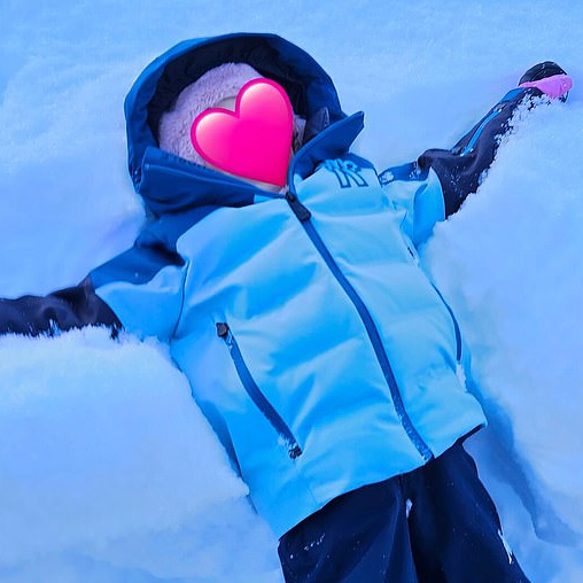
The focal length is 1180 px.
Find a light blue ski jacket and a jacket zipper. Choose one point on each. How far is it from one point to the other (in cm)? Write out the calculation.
Light blue ski jacket: at (288, 286), depth ≈ 144.8 cm
Jacket zipper: at (365, 318), depth ≈ 142.8 cm
Offset in the image plane ≈ 10.2 cm
Depth offset = 144.8 − 142.8 = 2.0 cm
Total distance = √(offset in the image plane² + depth offset²) = √(10.2² + 2.0²) = 10.4 cm
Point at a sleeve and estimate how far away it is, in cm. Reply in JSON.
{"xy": [451, 169], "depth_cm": 167.5}
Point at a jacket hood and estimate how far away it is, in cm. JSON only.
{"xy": [192, 64], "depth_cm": 157.1}
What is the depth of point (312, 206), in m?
1.506
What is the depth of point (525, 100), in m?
1.724
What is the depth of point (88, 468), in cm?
137.2
